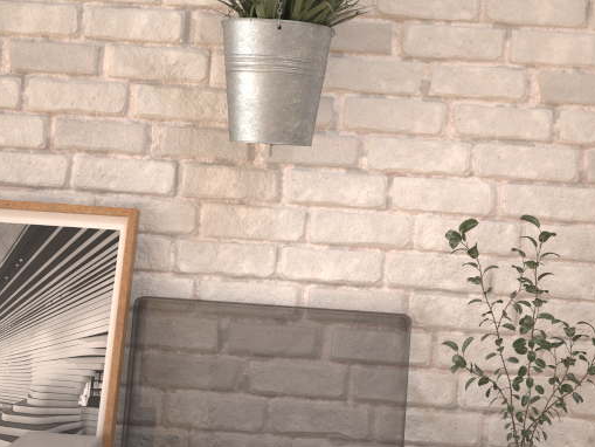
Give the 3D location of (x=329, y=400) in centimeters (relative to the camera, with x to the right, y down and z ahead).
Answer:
(6, 32, 194)

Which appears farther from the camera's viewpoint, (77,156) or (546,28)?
(77,156)

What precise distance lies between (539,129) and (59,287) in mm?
925

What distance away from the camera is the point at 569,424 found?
1.91 meters

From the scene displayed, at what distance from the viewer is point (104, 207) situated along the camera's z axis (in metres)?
1.93

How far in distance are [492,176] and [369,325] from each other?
36 cm

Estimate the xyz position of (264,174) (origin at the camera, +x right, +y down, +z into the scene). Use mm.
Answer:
(-61, -91, 1948)

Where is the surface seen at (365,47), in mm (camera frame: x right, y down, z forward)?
(125, -327, 1906)

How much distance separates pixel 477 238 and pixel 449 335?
19 cm

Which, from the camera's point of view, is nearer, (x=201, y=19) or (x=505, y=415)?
(x=505, y=415)

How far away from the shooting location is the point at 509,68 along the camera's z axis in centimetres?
188

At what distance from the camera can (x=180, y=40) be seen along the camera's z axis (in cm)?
195

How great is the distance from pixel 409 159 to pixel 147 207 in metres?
0.50

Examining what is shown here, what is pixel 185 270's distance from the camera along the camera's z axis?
1.98 meters

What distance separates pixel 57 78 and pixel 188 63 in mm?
251

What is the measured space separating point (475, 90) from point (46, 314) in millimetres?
882

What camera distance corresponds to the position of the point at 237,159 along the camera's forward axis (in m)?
1.95

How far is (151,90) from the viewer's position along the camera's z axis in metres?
1.96

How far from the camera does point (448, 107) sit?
190 cm

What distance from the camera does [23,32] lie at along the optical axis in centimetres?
198
